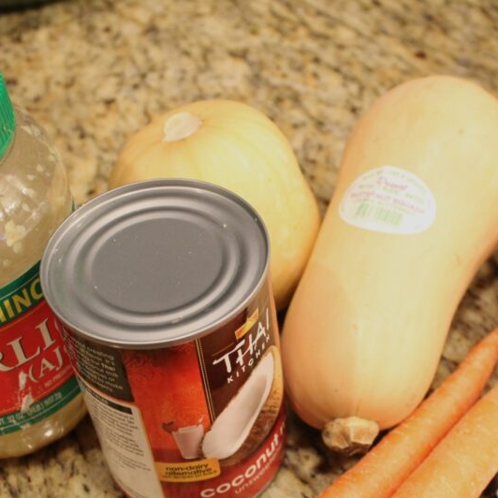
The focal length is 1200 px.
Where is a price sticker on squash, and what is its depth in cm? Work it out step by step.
Location: (388, 202)
Opposite edges: (341, 198), (436, 206)
Apparent size = √((436 − 341)² + (206 − 198)²) = 95 px
Physical size ≈ 4.1 cm
Distance = focal length × physical size / apparent size = 1200 × 4.1 / 95 = 51.8 cm
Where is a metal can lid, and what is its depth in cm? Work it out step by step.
Location: (154, 264)
Opposite edges: (43, 286), (266, 239)
Apparent size = √((266 − 43)² + (286 − 239)²) = 228 px
Physical size ≈ 8.1 cm
Distance = focal length × physical size / apparent size = 1200 × 8.1 / 228 = 42.6 cm
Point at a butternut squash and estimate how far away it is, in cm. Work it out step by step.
Location: (400, 254)
Opposite edges: (325, 441), (475, 84)
Apparent size = √((475 − 325)² + (441 − 84)²) = 387 px
Physical size ≈ 16.5 cm
Distance = focal length × physical size / apparent size = 1200 × 16.5 / 387 = 51.2 cm
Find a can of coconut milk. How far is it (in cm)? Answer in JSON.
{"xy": [173, 344], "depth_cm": 40.7}
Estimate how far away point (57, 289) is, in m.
0.419
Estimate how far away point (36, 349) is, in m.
0.462
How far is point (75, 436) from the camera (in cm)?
52.6
